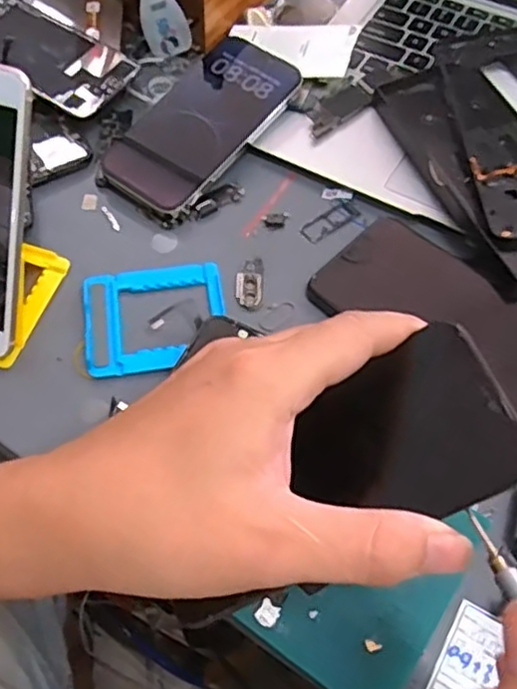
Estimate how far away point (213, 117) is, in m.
0.455
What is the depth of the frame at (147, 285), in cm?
40.1
